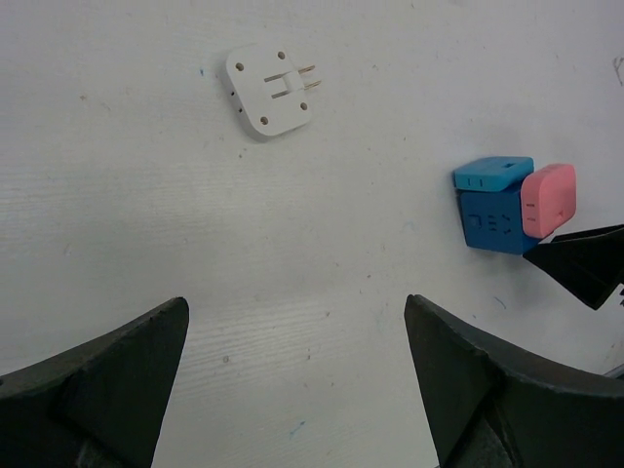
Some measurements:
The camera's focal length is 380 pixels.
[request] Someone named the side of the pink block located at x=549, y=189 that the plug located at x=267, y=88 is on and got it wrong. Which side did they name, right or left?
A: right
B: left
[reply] A: right
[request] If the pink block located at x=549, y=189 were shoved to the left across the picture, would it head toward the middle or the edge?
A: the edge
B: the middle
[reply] B: the middle
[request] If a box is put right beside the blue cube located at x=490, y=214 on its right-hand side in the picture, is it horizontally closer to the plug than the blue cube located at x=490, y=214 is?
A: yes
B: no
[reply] B: no
